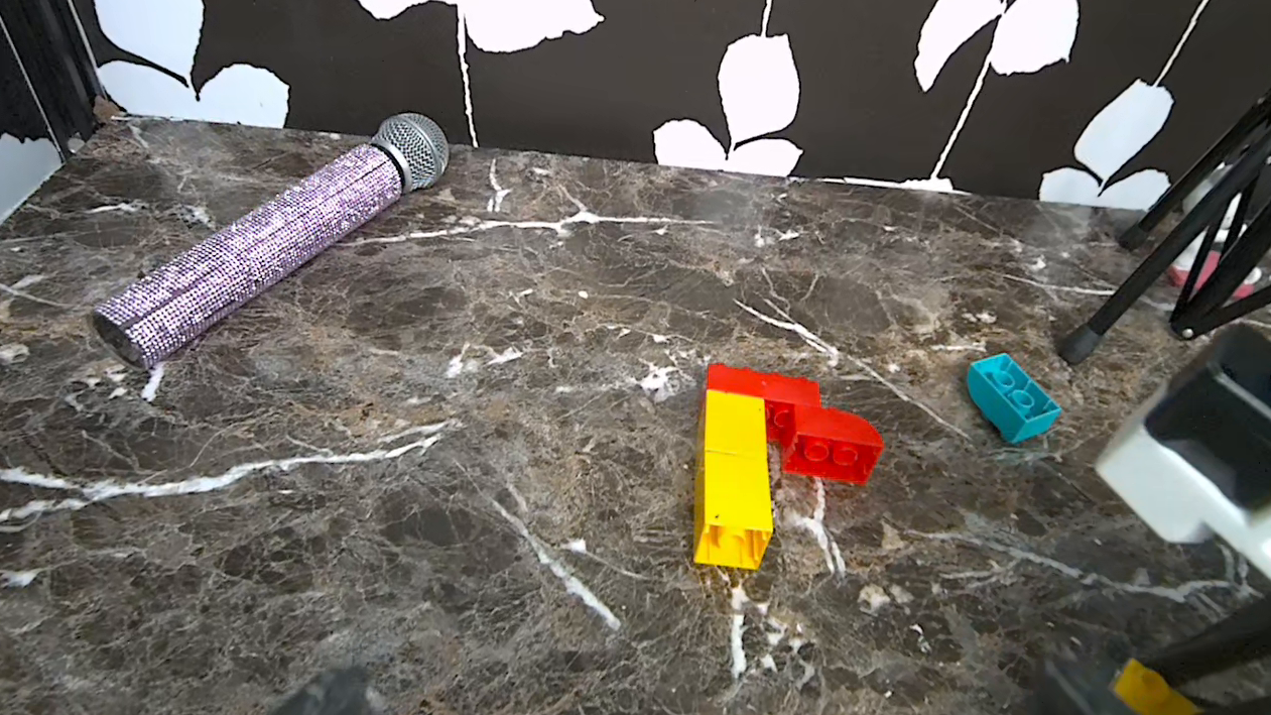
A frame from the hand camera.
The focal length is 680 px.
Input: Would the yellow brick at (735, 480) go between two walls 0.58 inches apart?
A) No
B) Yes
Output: A) No
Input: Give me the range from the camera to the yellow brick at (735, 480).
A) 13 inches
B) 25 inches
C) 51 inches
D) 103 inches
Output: A) 13 inches
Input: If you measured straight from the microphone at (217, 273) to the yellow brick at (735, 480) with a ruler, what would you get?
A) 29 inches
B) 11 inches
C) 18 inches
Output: B) 11 inches
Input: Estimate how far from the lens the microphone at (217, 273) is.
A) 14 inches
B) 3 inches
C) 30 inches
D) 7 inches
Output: A) 14 inches
